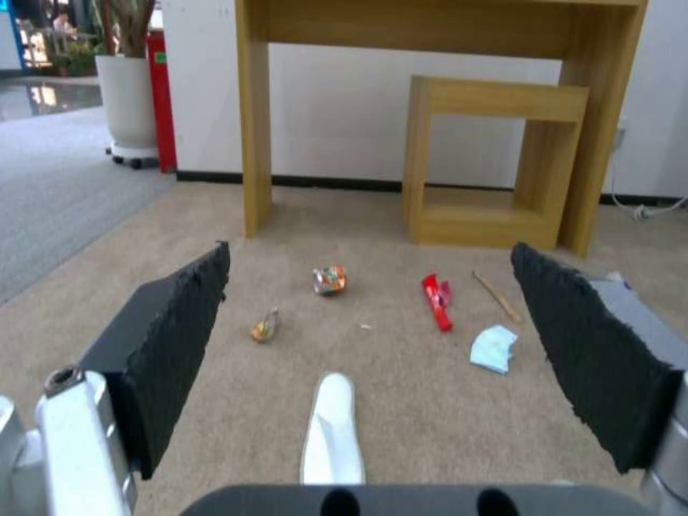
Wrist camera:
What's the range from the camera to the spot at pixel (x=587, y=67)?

1.34 m

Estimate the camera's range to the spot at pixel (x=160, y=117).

1.96 m

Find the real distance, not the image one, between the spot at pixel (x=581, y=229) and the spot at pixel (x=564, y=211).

0.11 m

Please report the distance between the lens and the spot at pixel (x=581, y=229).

1.34 m

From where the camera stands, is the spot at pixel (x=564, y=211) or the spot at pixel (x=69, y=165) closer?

the spot at pixel (x=564, y=211)

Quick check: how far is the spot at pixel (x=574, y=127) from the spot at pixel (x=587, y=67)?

0.24 m

